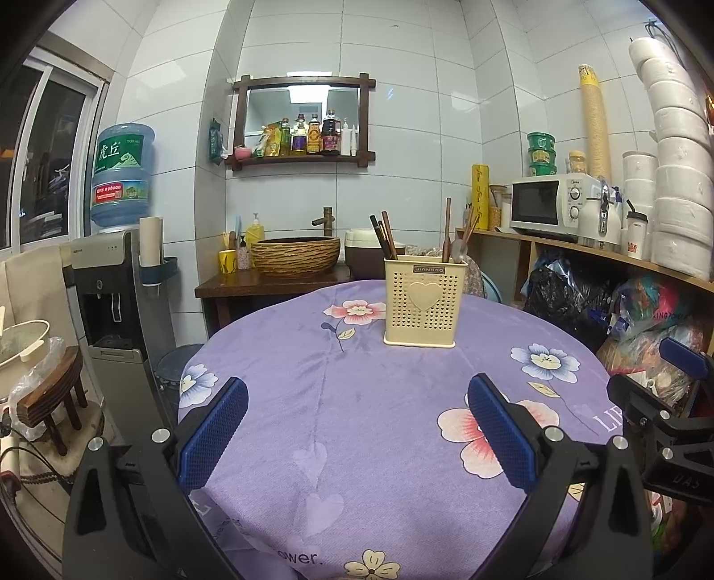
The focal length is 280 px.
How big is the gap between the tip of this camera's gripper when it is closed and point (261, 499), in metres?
0.171

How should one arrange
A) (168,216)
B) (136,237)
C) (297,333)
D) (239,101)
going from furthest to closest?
(239,101) → (168,216) → (136,237) → (297,333)

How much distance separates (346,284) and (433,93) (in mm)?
1361

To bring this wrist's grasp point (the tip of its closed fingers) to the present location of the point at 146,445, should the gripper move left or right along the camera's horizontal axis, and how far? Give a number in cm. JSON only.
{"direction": "left", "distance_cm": 6.2}

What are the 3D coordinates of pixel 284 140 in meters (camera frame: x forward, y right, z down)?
(1.155, -0.362, -0.787)

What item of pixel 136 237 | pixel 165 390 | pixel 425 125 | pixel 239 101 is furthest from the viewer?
pixel 425 125

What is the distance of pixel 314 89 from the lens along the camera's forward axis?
3.799 ft

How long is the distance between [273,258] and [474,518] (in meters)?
0.984

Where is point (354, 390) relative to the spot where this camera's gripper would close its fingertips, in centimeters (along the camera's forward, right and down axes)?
(22.3, -0.5, 8.7)

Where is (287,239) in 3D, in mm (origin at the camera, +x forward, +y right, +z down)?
(1283, -344, -291)

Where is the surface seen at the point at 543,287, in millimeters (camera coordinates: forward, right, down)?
(800, 650, -41)

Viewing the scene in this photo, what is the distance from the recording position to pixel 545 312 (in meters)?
0.778

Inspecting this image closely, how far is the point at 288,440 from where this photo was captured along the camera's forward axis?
0.852ft

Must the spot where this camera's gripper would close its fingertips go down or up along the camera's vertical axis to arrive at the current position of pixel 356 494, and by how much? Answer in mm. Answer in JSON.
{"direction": "down", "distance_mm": 137}

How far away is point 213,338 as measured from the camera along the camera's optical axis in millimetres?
491

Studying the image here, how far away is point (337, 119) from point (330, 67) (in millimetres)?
423

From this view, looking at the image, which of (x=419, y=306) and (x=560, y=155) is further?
(x=560, y=155)

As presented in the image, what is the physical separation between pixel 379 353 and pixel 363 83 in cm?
144.2

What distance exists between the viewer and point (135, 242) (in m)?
0.675

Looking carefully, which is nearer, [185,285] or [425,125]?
[185,285]

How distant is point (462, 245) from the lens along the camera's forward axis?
1.569 ft

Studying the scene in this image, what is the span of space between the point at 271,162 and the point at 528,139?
4.243 feet

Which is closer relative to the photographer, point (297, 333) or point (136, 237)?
point (297, 333)

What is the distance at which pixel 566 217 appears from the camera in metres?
0.780

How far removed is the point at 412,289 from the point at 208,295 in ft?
2.658

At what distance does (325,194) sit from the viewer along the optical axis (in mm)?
1344

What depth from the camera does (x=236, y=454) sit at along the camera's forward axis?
23.0cm
